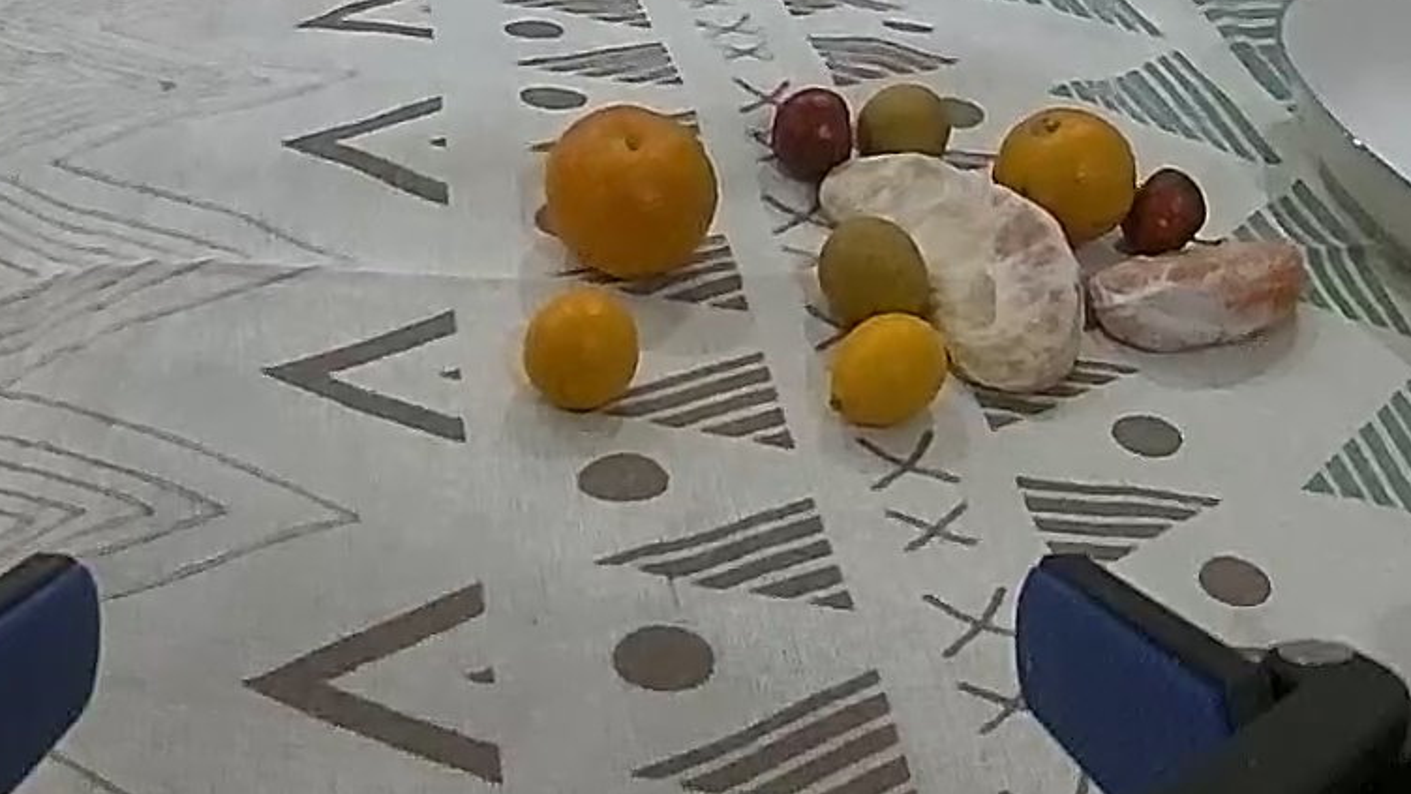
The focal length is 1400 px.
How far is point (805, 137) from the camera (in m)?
0.376
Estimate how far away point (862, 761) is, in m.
0.230
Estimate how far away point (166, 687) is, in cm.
23.0
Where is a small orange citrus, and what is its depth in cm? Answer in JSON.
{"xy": [582, 340], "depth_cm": 29.6}
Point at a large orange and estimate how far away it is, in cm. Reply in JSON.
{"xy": [635, 196], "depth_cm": 32.5}
